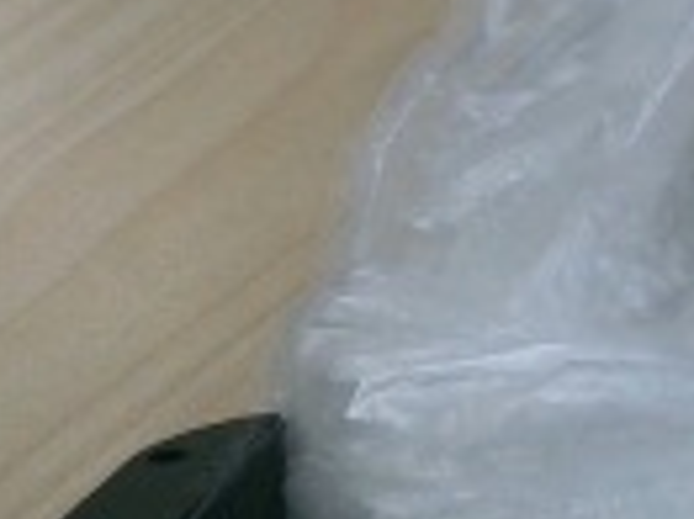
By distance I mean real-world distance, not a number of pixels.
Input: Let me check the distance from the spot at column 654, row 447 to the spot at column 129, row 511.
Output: 4.2 centimeters.
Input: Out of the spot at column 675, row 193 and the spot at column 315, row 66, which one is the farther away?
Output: The spot at column 315, row 66.
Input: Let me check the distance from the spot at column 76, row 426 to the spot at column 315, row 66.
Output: 6.7 centimeters.
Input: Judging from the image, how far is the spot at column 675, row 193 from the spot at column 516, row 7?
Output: 4.5 centimeters.
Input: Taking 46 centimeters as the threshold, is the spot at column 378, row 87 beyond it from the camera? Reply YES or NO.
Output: NO.
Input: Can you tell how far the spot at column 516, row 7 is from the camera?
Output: 15.5 centimeters.
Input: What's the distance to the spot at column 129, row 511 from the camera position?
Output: 8.7 centimeters.
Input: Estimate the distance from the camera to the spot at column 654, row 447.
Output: 9.5 centimeters.
